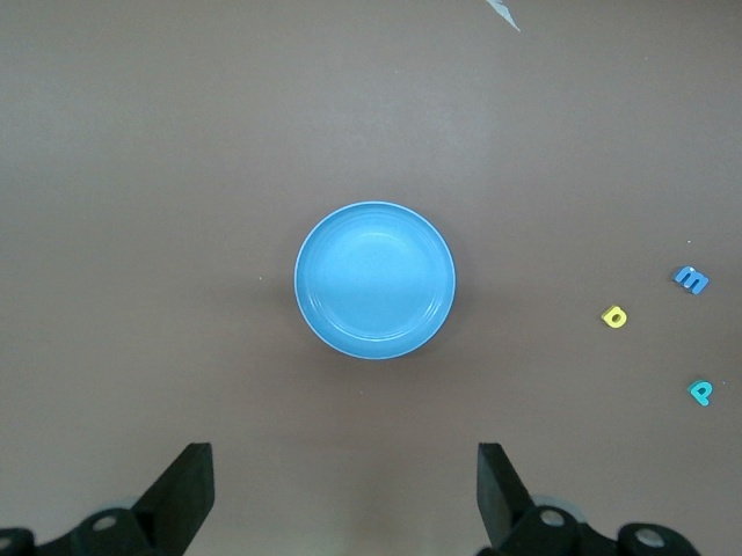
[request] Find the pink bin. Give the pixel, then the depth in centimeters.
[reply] The camera can't see the pink bin from here.
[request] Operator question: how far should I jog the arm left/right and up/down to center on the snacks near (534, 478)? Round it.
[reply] I can't tell, because I don't see any snacks.
[request] Is the gap between the fingertips and the empty blue plate near (373, 282) smaller than 86 centimeters?
[reply] yes
